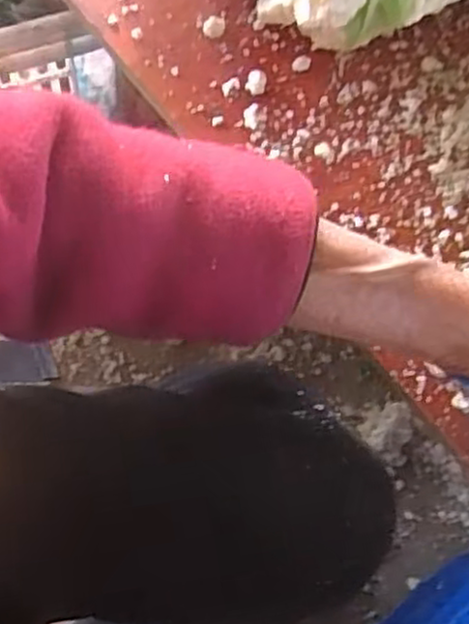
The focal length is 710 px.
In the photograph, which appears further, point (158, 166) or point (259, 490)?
point (259, 490)

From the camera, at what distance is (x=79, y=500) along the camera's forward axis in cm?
33.7

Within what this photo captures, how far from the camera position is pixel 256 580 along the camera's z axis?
33.8 cm

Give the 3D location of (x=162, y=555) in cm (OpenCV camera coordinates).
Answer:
(-3.6, 11.8, 34.0)

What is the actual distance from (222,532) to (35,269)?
16.1 centimetres

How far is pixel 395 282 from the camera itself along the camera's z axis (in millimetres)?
288

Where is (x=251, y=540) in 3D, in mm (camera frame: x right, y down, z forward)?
(7, 110, 340)

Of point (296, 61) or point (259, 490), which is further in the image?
point (296, 61)

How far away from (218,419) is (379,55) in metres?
0.252

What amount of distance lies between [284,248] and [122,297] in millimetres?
68

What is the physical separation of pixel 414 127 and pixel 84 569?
12.21 inches

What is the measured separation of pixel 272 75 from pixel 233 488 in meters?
0.248

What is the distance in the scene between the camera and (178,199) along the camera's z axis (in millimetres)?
271

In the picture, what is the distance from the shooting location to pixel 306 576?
336 millimetres

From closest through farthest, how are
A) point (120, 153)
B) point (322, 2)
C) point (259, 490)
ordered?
point (120, 153) < point (259, 490) < point (322, 2)

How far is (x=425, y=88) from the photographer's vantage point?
44.7 centimetres

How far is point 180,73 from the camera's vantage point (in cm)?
43.4

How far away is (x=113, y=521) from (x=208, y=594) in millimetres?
57

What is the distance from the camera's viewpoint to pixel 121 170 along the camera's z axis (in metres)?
0.266

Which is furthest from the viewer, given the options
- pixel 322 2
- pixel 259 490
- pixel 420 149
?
pixel 420 149

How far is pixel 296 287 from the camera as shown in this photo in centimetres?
28.9

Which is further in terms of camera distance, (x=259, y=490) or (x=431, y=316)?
(x=259, y=490)

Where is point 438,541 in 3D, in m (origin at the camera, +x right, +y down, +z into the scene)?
(0.199, 0.229, 0.727)
